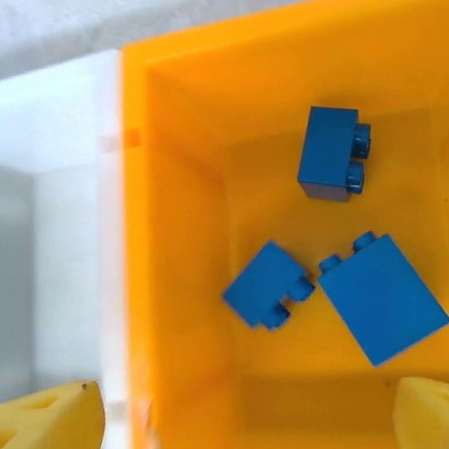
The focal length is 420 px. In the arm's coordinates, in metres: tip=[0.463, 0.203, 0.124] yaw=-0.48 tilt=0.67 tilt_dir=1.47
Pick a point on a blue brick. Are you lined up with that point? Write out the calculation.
Blue brick: at (376, 290)
Spot straight below the gripper: (311, 352)
Error right in the image ~ 0.030 m
Error up in the image ~ 0.027 m
Image right, in the arm's axes = (cos(yaw), sin(yaw)) = (cos(-0.48), sin(-0.48)) = (0.887, -0.462)
Image up, in the arm's axes = (-sin(yaw), cos(yaw)) = (0.462, 0.887)
Move = error right * image right + error up * image up = 0.030 * (0.887, -0.462) + 0.027 * (0.462, 0.887) = (0.039, 0.010) m
Goal = tip + move = (0.463, 0.203) + (0.039, 0.010) = (0.502, 0.213) m
Length of the move = sqrt(0.039**2 + 0.010**2) = 0.040 m
Lined up (within 0.02 m)? 0.040 >= 0.02, so no
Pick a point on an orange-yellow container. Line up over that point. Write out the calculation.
Orange-yellow container: at (261, 412)
Spot straight below the gripper: (311, 352)
Error right in the image ~ -0.024 m
Error up in the image ~ -0.027 m
Image right, in the arm's axes = (cos(yaw), sin(yaw)) = (cos(-0.48), sin(-0.48)) = (0.887, -0.462)
Image up, in the arm's axes = (-sin(yaw), cos(yaw)) = (0.462, 0.887)
Move = error right * image right + error up * image up = -0.024 * (0.887, -0.462) + (-0.027) * (0.462, 0.887) = (-0.034, -0.013) m
Goal = tip + move = (0.463, 0.203) + (-0.034, -0.013) = (0.429, 0.190) m
Length of the move = sqrt((-0.034)**2 + (-0.013)**2) = 0.036 m
Lined up already (within 0.02 m)? 0.036 >= 0.02, so no
